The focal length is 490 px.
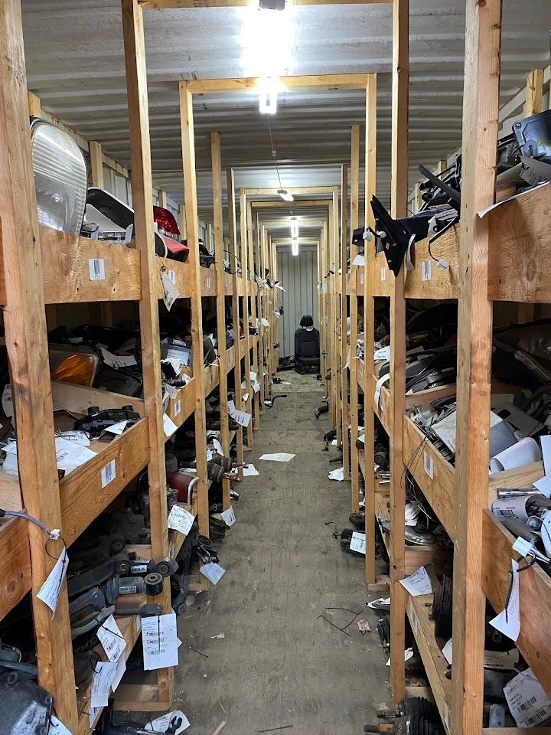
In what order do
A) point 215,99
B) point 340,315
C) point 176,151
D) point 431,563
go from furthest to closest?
point 340,315, point 176,151, point 215,99, point 431,563

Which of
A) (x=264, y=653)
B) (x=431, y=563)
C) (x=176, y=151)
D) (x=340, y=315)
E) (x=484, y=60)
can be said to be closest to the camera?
(x=484, y=60)

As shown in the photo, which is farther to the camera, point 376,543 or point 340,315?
point 340,315

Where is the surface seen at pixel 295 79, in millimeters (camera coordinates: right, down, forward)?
(105, -1499, 2547)

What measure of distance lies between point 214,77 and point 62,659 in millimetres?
2639

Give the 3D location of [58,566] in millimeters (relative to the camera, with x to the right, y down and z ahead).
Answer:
(-464, 427, 1048)

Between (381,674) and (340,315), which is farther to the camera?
(340,315)

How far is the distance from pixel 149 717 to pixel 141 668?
24cm

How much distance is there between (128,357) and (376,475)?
1.67m

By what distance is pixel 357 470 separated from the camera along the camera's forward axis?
365cm

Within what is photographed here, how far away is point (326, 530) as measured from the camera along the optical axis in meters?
3.64

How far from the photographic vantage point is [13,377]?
3.13ft

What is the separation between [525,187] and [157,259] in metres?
1.43

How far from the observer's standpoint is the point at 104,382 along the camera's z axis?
222 centimetres

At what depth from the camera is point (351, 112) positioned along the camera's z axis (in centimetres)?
315

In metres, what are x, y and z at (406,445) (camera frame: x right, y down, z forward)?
(0.50, 0.30, 1.85)

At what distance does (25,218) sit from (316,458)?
4.57 m

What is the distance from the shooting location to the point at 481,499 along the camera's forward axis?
1.06 m

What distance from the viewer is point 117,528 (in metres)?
2.13

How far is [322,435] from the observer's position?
615 cm

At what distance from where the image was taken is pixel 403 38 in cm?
174

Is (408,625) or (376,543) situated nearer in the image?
(408,625)

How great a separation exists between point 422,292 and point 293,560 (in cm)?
230
